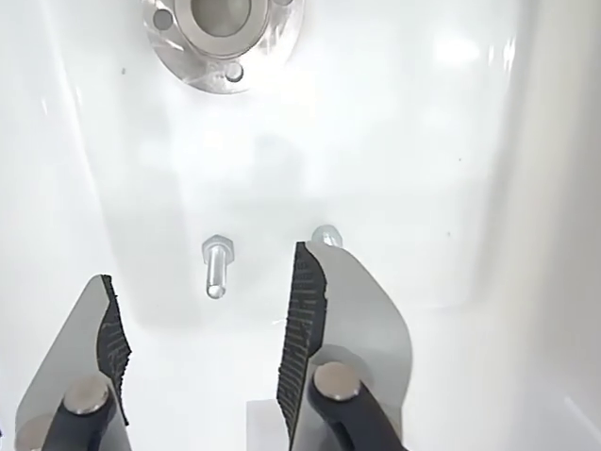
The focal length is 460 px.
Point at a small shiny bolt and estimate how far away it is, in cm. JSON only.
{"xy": [215, 265], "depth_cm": 20.1}
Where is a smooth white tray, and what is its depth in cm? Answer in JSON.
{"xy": [413, 134], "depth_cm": 18.1}
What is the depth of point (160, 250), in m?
0.209
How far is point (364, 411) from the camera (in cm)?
8.5
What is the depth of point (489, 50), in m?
0.165
